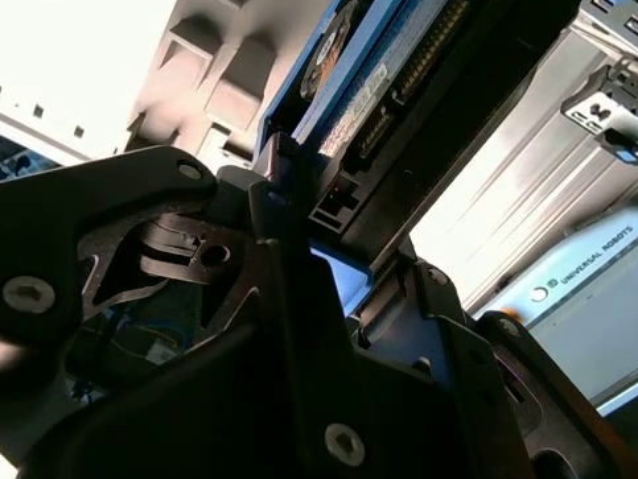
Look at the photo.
Estimate the camera's range to the spot at pixel column 16, row 185.
(A) 2.1 inches (B) 1.4 inches (C) 4.8 inches (D) 3.2 inches
(D) 3.2 inches
Estimate the camera's range to the spot at pixel column 521, row 397.
(A) 4.5 inches (B) 9.6 inches
(A) 4.5 inches
Estimate the camera's range to the spot at pixel column 305, row 197.
(A) 3.3 inches (B) 8.0 inches (C) 5.1 inches (D) 12.5 inches
(C) 5.1 inches
Estimate the camera's range to the spot at pixel column 40, row 166.
(A) 139.3 inches (B) 220.8 inches (C) 55.5 inches (D) 87.9 inches
(C) 55.5 inches
Estimate the camera's range to the spot at pixel column 156, row 322.
(A) 100.4 inches (B) 66.2 inches (C) 43.6 inches
(B) 66.2 inches
Estimate the camera's range to the spot at pixel column 410, row 300.
(A) 7.4 inches (B) 11.2 inches (C) 4.9 inches
(C) 4.9 inches
